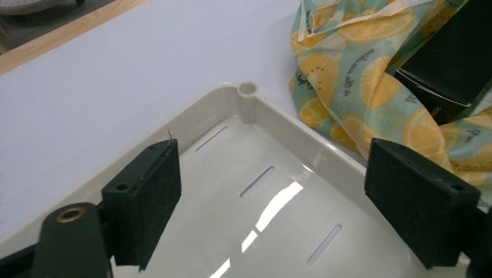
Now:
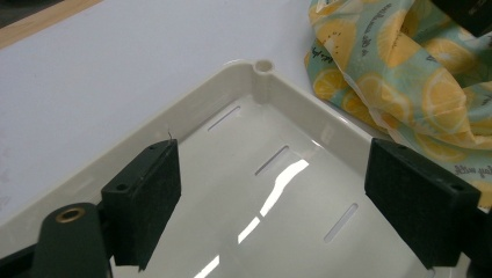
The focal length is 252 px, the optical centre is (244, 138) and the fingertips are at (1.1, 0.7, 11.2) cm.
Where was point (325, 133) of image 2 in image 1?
[312, 156]
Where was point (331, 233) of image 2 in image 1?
[315, 254]
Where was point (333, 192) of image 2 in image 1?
[319, 213]
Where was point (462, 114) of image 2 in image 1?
[442, 157]
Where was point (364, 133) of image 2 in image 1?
[353, 161]
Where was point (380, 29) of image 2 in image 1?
[362, 72]
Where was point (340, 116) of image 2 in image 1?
[328, 143]
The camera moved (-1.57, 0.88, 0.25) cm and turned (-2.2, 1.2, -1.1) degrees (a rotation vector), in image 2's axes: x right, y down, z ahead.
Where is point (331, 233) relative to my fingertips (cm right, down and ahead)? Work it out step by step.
Same point in image 1: (315, 254)
Lens distortion: small
Corrected for the turn = (315, 254) rotated by (2.2, -1.2, 1.1) degrees = (306, 243)
Parallax in x = 306 − 331 = -25 px
Pixels from centre = 306 − 244 = 62 px
Depth = (focal length × move right − pixels from centre × move ahead) / parallax = (252 × (-1.57) − 62 × 0.25) / (-25) = (-395.64 − 15.5) / (-25) = -411.14 / (-25) = 16.4 cm
Right of the camera = (x − centre x) × depth / focal length = (331 − 244) × 16.4 / 252 = 5.7 cm
Down from the camera = (y − centre y) × depth / focal length = (233 − 138) × 16.4 / 252 = 6.2 cm
Offset = (right, down, depth) − fingertips = (5.7, 6.2, 16.4) − (1.1, 0.7, 11.2) = (4.6, 5.5, 5.2) cm
Would closing now pinch that exact spot? no
